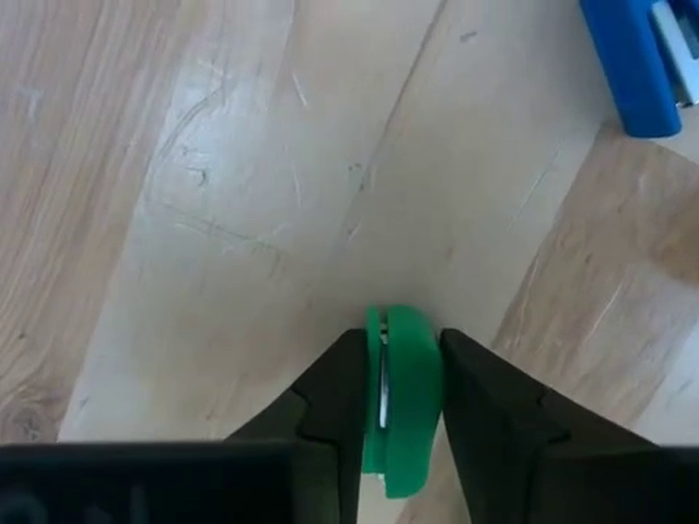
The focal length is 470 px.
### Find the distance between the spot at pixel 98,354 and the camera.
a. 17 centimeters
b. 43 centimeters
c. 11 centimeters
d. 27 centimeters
c.

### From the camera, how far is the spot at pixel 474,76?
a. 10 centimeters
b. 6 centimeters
a.

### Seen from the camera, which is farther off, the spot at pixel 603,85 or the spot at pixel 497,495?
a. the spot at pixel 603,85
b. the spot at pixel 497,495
a.

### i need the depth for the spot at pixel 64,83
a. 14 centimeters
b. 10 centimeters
b.

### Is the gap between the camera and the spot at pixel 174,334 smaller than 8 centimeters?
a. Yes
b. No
b.

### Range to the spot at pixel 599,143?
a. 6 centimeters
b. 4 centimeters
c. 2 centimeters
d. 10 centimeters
d.

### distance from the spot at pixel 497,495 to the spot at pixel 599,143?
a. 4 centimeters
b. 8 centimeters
b.

